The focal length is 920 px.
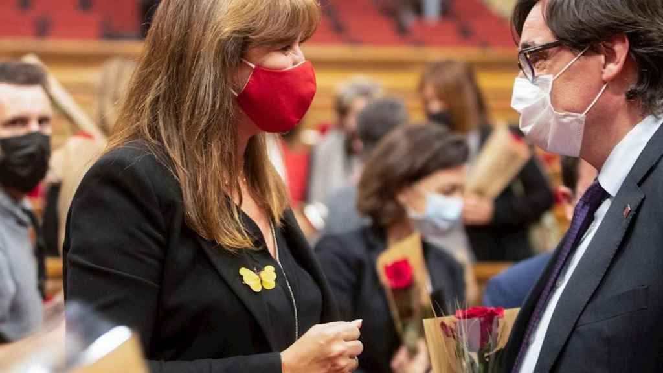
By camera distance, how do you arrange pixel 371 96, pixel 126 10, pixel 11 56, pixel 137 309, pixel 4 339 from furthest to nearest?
pixel 126 10 → pixel 11 56 → pixel 371 96 → pixel 4 339 → pixel 137 309

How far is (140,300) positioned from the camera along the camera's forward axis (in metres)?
1.77

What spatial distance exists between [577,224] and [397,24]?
795cm

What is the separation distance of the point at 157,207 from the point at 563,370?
2.88ft

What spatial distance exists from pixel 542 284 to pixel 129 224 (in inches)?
38.9

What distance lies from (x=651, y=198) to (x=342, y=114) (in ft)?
12.9

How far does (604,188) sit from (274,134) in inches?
33.0

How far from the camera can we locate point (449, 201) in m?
3.80

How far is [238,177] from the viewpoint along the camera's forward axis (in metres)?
2.08

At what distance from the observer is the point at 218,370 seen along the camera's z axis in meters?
1.80

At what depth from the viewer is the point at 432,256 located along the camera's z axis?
11.6ft

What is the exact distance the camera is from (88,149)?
11.5 ft

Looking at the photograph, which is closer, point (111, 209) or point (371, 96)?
point (111, 209)

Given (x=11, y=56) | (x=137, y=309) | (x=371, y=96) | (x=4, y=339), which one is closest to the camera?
(x=137, y=309)

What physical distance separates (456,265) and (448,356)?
1507mm

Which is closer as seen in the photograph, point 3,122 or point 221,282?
point 221,282

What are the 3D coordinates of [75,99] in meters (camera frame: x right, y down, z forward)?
(-2.16, -0.73, 7.71)

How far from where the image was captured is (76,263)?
1.76m

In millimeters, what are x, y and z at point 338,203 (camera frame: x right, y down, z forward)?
(33, 83, 4406)

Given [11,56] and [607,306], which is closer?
[607,306]

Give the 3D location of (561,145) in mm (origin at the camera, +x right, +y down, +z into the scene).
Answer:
(518, -93, 2061)

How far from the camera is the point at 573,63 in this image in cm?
201

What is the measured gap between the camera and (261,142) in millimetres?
2221
